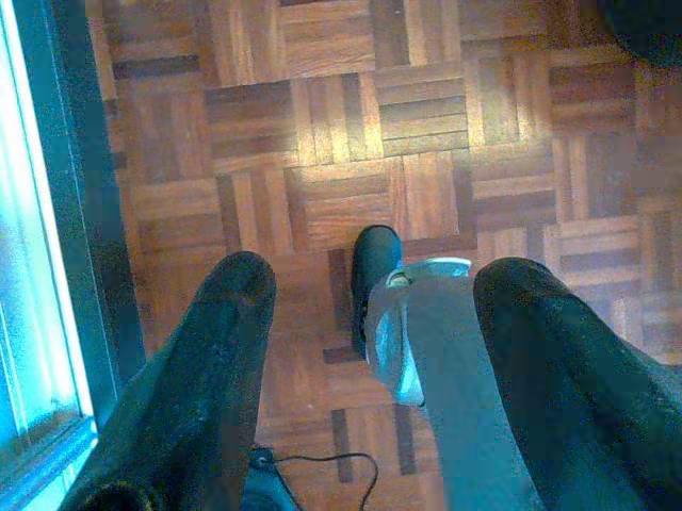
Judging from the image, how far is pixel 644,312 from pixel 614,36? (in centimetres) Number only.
41.6

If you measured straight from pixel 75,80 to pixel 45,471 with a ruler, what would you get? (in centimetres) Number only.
47.4

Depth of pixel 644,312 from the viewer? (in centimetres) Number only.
67.7

